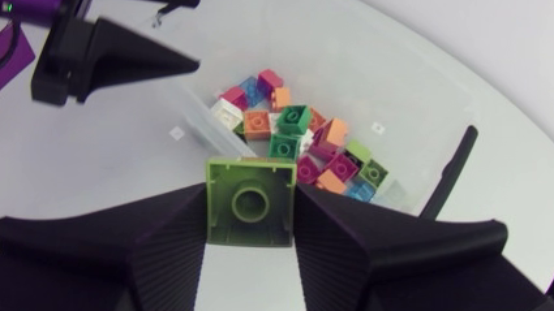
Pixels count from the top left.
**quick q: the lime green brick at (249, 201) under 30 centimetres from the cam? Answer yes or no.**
yes

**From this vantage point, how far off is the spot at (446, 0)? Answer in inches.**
17.0 inches

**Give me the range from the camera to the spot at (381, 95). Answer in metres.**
0.295 metres

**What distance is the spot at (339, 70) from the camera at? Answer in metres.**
0.316 metres

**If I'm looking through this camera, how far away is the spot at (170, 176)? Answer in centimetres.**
35.8 centimetres

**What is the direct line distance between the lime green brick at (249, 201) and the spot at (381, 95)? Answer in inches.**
9.4 inches

